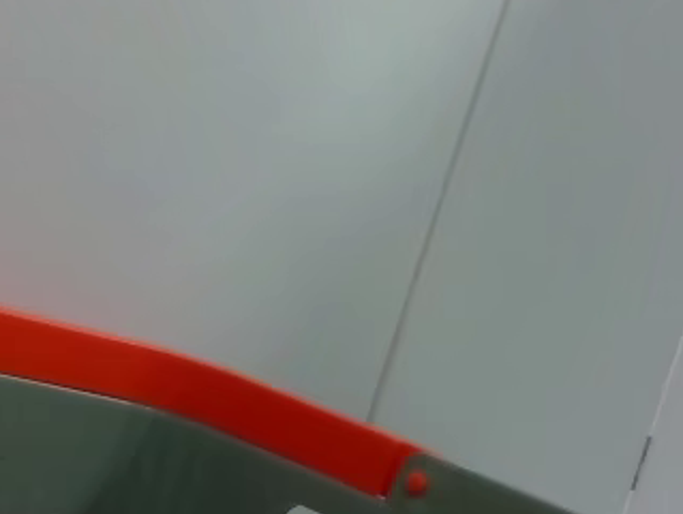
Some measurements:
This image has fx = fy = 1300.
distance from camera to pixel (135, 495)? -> The camera is 51.7 cm from pixel (135, 495).
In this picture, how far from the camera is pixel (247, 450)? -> Looks like 51.4 cm.
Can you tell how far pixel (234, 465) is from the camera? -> Roughly 51.5 cm.
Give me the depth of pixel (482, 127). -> Estimated at 71.4 cm.
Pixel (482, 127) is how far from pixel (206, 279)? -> Approximately 21.0 cm.
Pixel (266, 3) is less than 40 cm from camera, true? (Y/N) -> N.
